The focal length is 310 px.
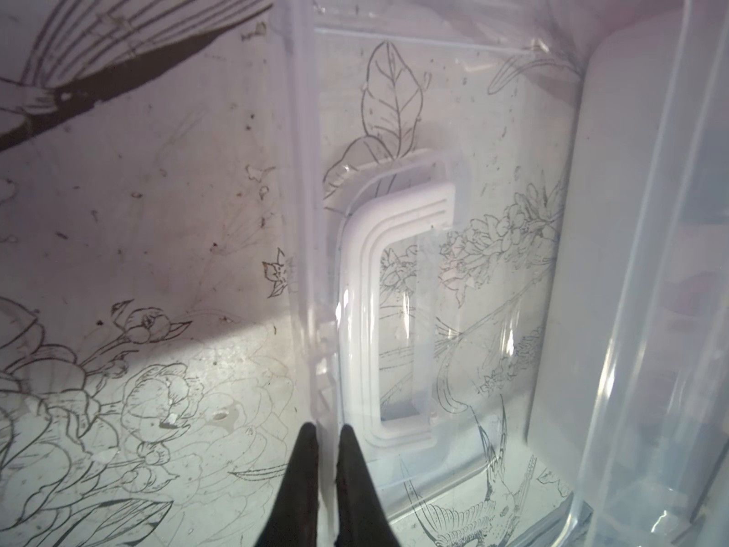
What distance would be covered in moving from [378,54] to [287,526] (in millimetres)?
139

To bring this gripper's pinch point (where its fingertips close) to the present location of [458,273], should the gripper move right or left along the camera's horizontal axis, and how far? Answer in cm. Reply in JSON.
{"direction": "right", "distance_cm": 5.9}

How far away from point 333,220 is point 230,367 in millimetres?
70

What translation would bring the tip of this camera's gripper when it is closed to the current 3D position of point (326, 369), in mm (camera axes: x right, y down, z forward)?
(-7, -7, 46)

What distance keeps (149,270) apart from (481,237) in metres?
0.15

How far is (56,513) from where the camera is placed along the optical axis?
0.10 m

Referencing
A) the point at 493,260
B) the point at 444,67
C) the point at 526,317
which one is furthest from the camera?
the point at 526,317

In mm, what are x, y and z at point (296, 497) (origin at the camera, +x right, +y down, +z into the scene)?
(-15, 45, 66)

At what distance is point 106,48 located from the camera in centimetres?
7.9

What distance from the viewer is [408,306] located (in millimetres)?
155

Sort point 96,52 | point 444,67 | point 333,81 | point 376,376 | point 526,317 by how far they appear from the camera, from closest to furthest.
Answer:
point 96,52 < point 333,81 < point 444,67 < point 376,376 < point 526,317

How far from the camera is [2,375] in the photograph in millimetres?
85

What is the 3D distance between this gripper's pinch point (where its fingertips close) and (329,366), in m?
0.05

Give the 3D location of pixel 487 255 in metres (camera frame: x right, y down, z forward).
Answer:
(0.065, -0.009, 0.174)

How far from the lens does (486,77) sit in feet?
0.47

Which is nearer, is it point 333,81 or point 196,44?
point 196,44

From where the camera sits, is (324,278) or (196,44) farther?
(324,278)

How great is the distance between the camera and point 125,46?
81 millimetres

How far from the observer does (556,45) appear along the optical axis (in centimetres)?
15.8

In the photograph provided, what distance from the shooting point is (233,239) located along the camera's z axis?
109 mm

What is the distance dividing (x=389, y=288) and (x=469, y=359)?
76 mm

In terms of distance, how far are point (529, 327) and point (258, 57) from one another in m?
0.20

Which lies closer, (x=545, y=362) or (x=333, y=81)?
(x=333, y=81)

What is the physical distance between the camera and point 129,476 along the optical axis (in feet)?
0.37

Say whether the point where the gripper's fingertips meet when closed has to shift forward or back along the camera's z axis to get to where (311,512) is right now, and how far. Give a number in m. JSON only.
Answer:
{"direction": "back", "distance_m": 0.029}

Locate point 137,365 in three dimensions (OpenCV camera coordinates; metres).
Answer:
(-0.083, 0.032, 0.104)

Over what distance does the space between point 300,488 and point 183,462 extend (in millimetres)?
87
